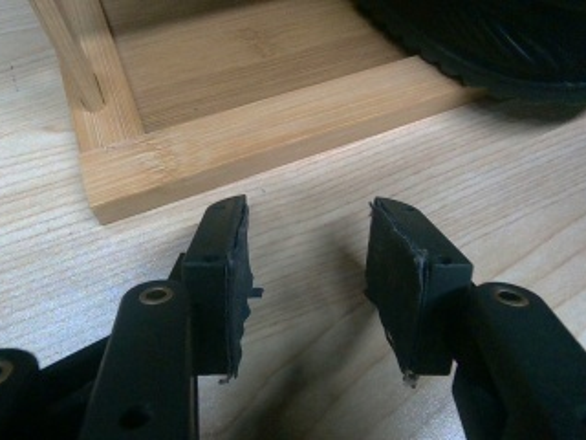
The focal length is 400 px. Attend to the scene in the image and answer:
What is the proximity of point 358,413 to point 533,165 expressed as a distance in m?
0.099

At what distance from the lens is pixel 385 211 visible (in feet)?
0.280

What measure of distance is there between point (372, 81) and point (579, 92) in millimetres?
59

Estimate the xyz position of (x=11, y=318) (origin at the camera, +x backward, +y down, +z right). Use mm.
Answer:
(-98, 25, -73)

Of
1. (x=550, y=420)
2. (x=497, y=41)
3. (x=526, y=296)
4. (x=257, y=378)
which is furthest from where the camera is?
(x=497, y=41)

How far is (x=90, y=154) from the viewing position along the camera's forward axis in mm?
112

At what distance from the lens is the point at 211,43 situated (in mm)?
148

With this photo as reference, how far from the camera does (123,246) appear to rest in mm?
110

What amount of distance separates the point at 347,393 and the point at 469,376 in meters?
0.038

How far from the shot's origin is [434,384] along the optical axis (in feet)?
0.320

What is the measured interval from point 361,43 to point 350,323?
0.353 feet

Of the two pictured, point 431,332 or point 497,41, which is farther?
point 497,41

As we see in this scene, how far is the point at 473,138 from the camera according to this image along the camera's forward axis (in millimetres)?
139

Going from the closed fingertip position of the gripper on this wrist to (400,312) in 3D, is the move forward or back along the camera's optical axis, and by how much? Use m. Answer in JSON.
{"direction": "back", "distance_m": 0.036}

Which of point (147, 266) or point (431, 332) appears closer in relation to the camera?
point (431, 332)

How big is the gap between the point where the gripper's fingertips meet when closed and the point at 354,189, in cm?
2.5

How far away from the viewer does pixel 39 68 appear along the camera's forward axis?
0.471ft

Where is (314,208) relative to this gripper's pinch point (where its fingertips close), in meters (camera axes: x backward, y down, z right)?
(-0.008, -0.010, 0.002)

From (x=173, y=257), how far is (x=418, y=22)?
0.112m

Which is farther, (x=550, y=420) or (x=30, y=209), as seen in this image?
(x=30, y=209)

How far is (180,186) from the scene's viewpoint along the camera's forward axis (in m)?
0.114

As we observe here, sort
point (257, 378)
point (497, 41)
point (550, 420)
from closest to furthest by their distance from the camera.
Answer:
point (550, 420)
point (257, 378)
point (497, 41)

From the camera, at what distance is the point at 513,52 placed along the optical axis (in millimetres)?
119

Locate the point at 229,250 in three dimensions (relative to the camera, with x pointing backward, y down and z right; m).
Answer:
(-0.072, 0.006, -0.012)

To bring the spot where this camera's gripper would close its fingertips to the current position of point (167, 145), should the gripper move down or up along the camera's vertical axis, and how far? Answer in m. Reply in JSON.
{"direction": "up", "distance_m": 0.029}

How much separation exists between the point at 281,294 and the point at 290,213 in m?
0.025

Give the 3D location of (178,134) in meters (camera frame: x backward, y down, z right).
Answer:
(-0.118, -0.026, -0.035)
